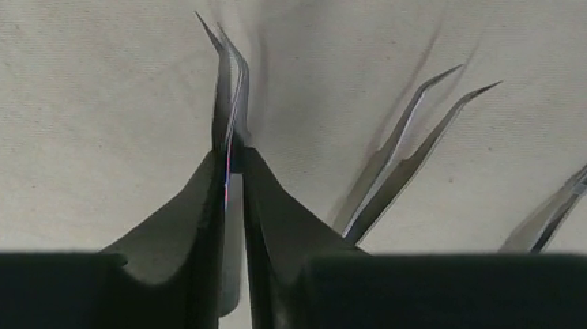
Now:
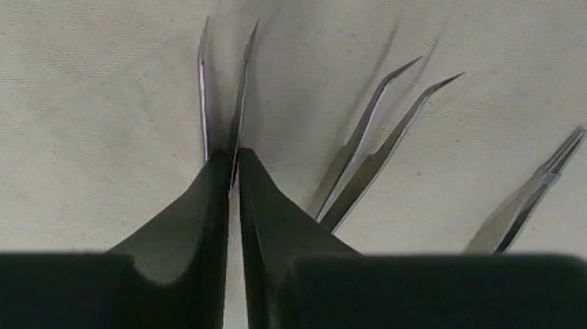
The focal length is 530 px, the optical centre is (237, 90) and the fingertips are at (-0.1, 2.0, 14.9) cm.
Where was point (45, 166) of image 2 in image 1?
[90, 159]
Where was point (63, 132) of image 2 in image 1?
[110, 127]
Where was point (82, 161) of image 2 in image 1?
[126, 155]
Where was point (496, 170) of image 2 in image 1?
[527, 179]
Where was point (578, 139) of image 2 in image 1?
out of view
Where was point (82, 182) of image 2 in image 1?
[124, 177]
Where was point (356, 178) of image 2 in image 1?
[389, 182]
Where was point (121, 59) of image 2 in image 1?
[171, 56]
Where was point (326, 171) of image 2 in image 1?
[360, 175]
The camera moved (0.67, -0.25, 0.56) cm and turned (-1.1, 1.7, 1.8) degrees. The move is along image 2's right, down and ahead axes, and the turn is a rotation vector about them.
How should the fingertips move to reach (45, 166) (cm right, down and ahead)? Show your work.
Match in image 1: (90, 159)
Lens distortion: small
With the camera's turn undone = (90, 159) rotated by (1.1, -1.7, -1.8) degrees = (75, 154)
Disparity in x = 75 - 45 = 30 px
Pixels from centre = 75 - 237 = -162 px
Depth = (focal length * move right - pixels from centre * move ahead) / disparity = (530 * 0.67 - (-162) * 0.56) / 30 = (355.1 - (-90.72)) / 30 = 445.82 / 30 = 14.9 cm
Right of the camera = (x - centre x) * depth / focal length = (45 - 237) * 14.9 / 530 = -5.4 cm
Down from the camera = (y - centre y) * depth / focal length = (166 - 90) * 14.9 / 530 = 2.1 cm
Offset = (right, down, depth) - fingertips = (-5.4, 2.1, 14.9) - (-0.1, 2.0, 14.9) = (-5.3, 0.1, 0.0) cm
Between the fingers? no
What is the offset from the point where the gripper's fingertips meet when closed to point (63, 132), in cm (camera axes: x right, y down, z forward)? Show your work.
Match in image 1: (110, 127)
Lens distortion: small
With the camera's turn undone = (110, 127) rotated by (1.1, -1.7, -1.8) degrees = (94, 121)
Disparity in x = 94 - 63 = 31 px
Pixels from centre = 94 - 237 = -143 px
Depth = (focal length * move right - pixels from centre * move ahead) / disparity = (530 * 0.67 - (-143) * 0.56) / 31 = (355.1 - (-80.08)) / 31 = 435.18 / 31 = 14.0 cm
Right of the camera = (x - centre x) * depth / focal length = (63 - 237) * 14.0 / 530 = -4.6 cm
Down from the camera = (y - centre y) * depth / focal length = (132 - 90) * 14.0 / 530 = 1.1 cm
Offset = (right, down, depth) - fingertips = (-4.6, 1.1, 14.0) - (-0.1, 2.0, 14.9) = (-4.5, -0.9, -0.9) cm
Between the fingers? maybe
